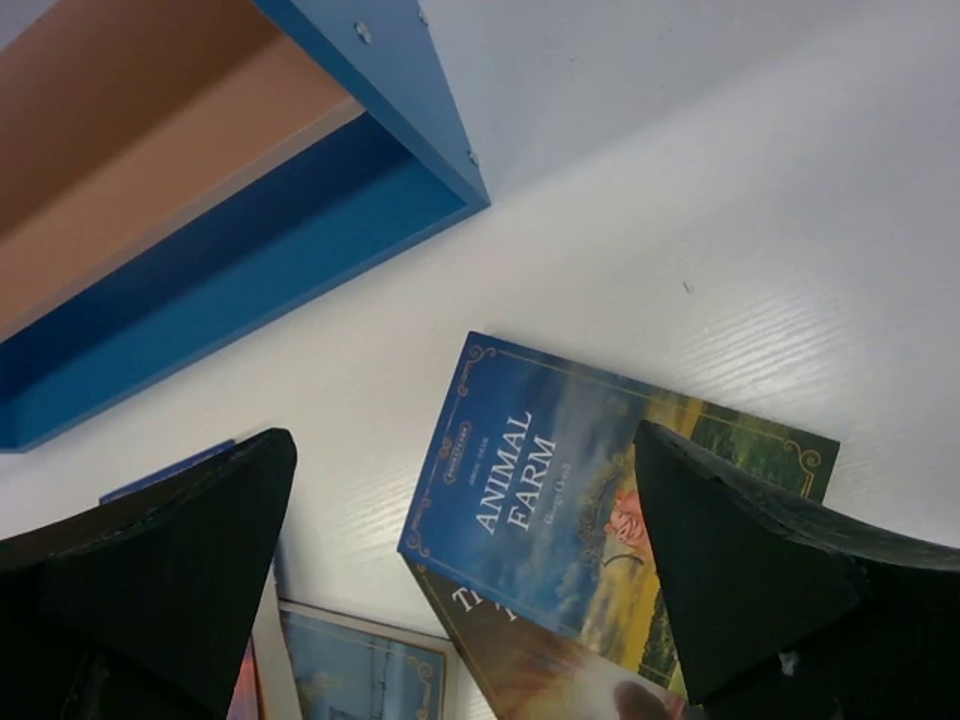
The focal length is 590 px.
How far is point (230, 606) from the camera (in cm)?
11.1
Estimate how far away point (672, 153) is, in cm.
35.5
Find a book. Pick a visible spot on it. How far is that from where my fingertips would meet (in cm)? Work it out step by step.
Where the fingertips would meet: at (461, 441), depth ~ 14.9 cm
Book: at (525, 516), depth ~ 33.7 cm
Ahead = object depth - fingertip depth = 33.7 - 14.9 = 18.8 cm
Right of the fingertips ~ 3.0 cm
Down from the fingertips ~ 6.8 cm
Straight-line distance = sqrt(ahead**2 + right**2 + down**2) = sqrt(18.8**2 + 3.0**2 + 6.8**2) = 20.2 cm
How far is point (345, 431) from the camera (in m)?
0.41
